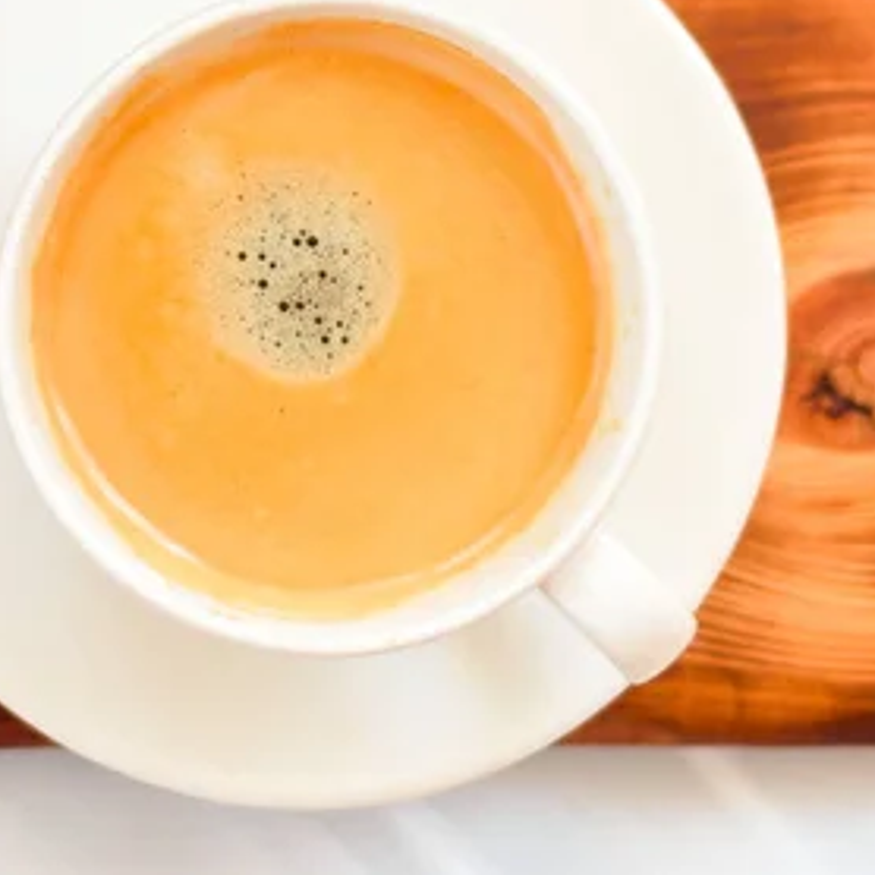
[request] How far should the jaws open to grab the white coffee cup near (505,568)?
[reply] Close to 8.8 cm.
